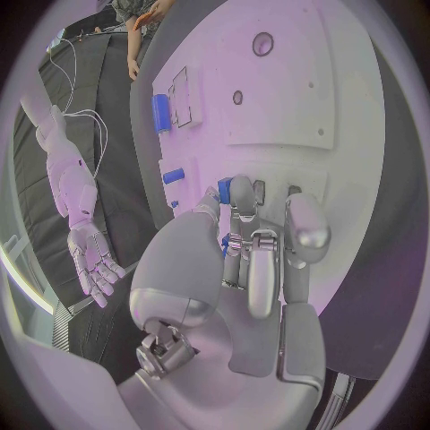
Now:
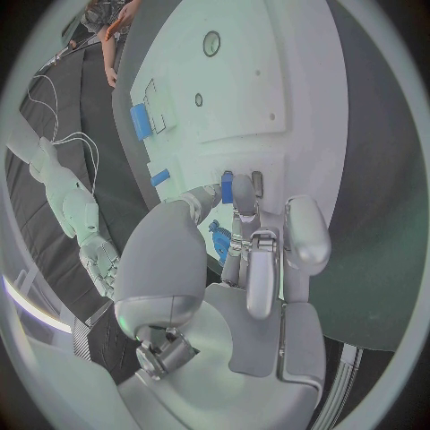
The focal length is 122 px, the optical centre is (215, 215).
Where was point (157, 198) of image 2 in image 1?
[163, 199]
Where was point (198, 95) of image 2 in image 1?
[238, 92]
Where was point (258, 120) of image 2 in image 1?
[305, 132]
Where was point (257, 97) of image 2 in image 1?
[307, 108]
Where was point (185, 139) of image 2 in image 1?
[211, 138]
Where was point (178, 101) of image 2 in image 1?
[210, 96]
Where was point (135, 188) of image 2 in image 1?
[139, 186]
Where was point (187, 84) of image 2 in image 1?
[226, 79]
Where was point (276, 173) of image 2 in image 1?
[316, 191]
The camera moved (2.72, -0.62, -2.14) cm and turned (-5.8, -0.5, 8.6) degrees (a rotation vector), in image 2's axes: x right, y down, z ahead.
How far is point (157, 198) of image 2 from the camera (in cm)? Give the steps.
Same point in image 1: (163, 199)
Lens distortion: too large to triangulate
Depth by eye ~ 40.1 cm
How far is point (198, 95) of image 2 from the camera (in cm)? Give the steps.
Same point in image 1: (238, 92)
Lens distortion: too large to triangulate
Depth by eye ~ 11.1 cm
